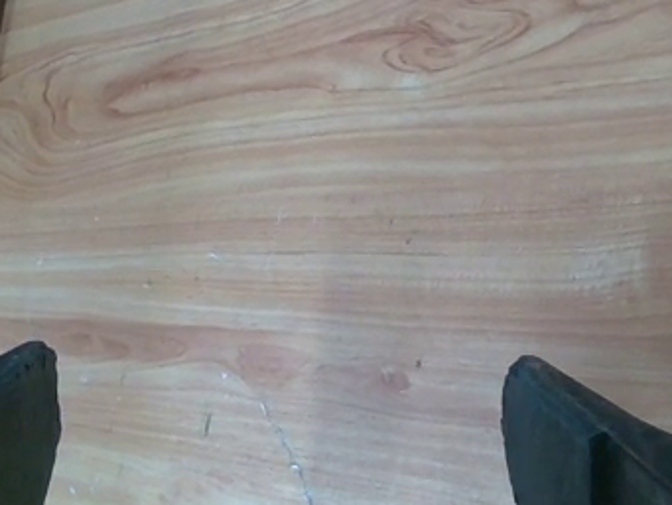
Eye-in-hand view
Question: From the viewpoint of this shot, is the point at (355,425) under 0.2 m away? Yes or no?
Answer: no

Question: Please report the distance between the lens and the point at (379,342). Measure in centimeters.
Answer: 24.5

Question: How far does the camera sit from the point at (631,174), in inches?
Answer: 8.4

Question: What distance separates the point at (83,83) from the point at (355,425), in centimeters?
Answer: 18.9

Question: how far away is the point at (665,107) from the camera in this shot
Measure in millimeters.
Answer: 211

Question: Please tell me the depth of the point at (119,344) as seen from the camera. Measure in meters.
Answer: 0.305

